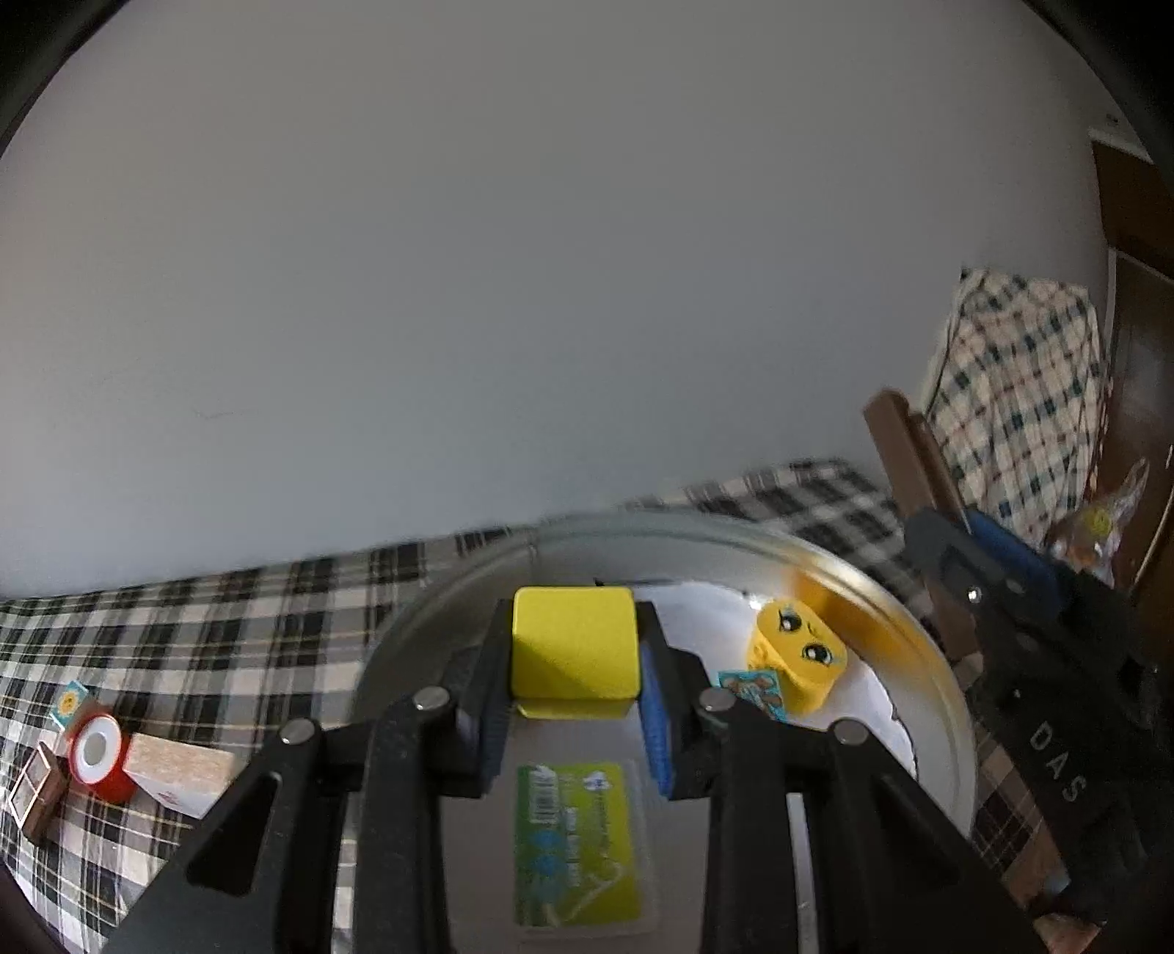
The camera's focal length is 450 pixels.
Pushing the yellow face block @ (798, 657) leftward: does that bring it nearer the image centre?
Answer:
yes
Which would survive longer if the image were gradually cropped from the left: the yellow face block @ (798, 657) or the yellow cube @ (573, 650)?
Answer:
the yellow face block
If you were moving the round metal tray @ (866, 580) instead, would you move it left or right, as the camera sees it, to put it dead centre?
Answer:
left
